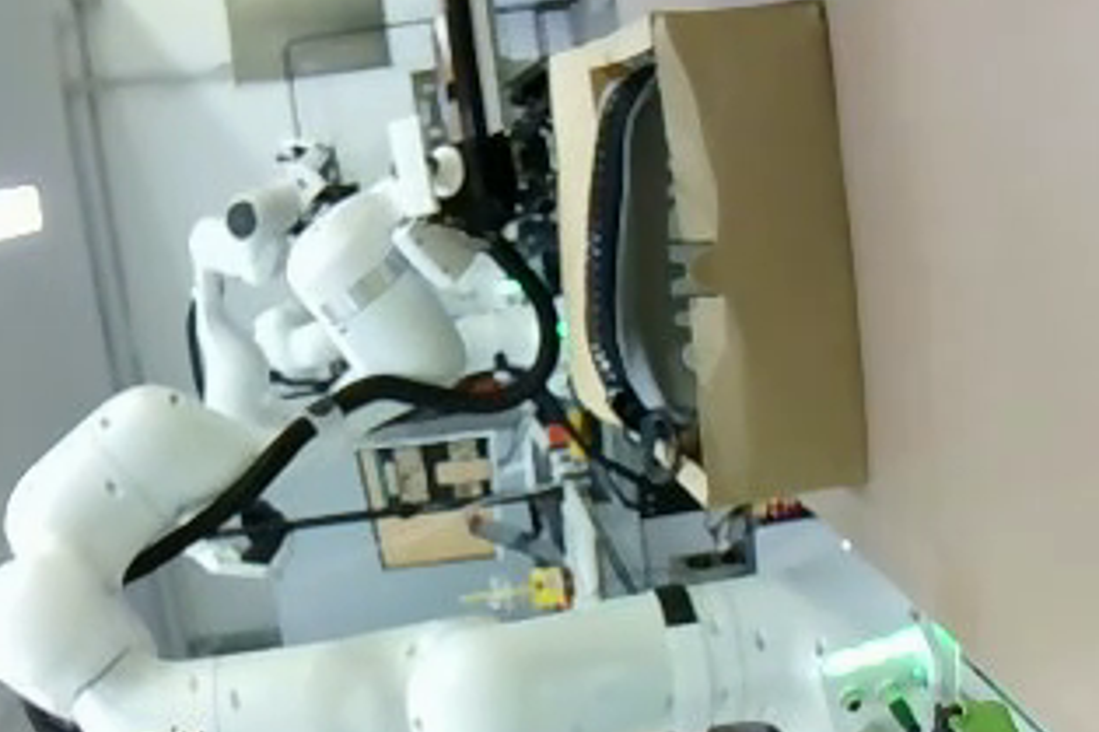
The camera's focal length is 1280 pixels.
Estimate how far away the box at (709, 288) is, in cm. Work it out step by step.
Physical size ≈ 23.3 cm
Edge pixels: (682, 16), (731, 501)
Size in the image = √((731 - 682)² + (501 - 16)²) = 487 px
Depth = focal length × physical size / size in the image = 1280 × 23.3 / 487 = 61.2 cm
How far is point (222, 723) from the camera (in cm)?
91.5
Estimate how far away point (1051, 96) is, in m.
0.383
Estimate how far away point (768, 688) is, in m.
0.903
